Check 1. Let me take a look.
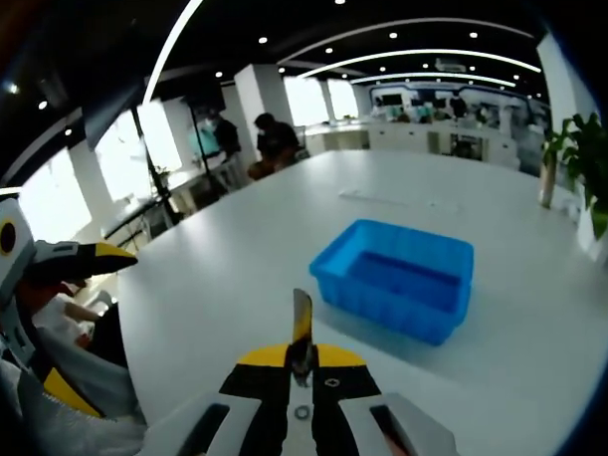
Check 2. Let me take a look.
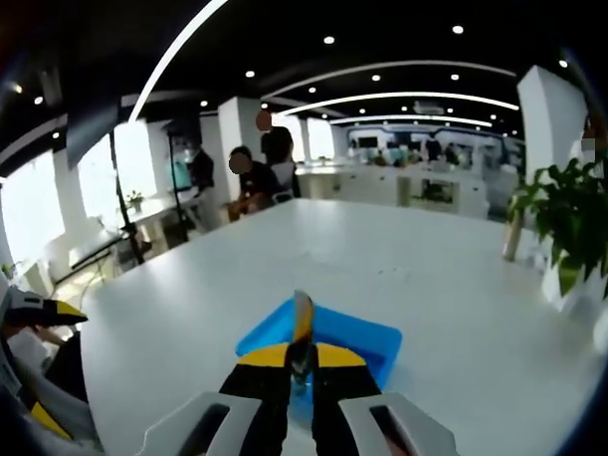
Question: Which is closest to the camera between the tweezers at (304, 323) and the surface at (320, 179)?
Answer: tweezers at (304, 323)

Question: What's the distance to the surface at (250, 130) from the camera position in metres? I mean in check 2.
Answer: 3.50

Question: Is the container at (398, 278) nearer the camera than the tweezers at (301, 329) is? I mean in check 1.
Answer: No

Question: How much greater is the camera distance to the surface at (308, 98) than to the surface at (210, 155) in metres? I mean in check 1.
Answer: 2.76

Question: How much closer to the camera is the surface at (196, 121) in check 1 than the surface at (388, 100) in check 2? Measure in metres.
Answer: 2.65

